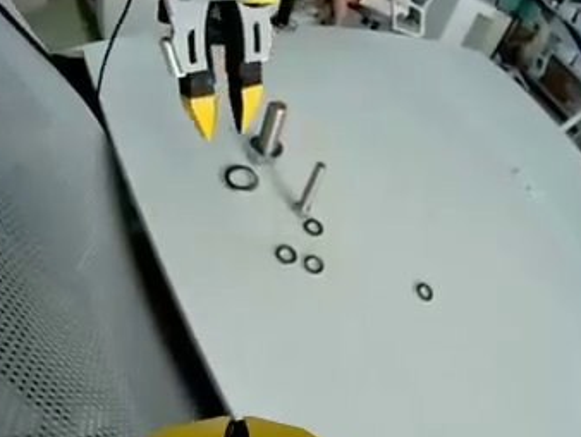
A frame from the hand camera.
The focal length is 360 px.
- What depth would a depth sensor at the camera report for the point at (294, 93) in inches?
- 18.8 inches
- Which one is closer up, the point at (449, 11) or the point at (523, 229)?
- the point at (523, 229)
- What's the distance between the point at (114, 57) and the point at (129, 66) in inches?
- 1.6 inches
